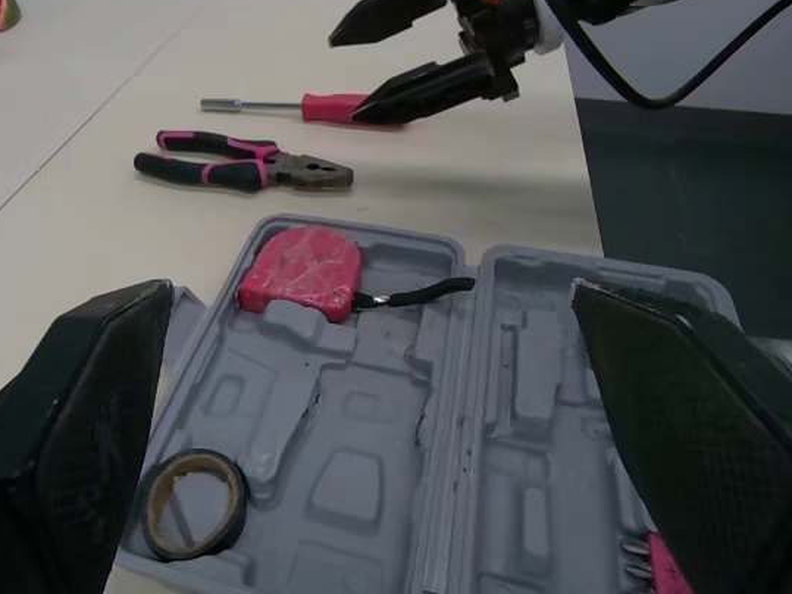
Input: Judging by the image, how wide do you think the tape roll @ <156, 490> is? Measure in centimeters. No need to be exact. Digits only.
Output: 4
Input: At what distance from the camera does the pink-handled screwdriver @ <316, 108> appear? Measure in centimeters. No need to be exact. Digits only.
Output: 45
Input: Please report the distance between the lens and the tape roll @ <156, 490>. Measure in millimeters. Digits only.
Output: 228
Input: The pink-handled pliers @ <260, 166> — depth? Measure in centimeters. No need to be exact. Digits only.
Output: 39
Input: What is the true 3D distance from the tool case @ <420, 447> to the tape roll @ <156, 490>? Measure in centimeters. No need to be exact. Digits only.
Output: 11
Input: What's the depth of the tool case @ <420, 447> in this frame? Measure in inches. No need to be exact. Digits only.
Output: 9
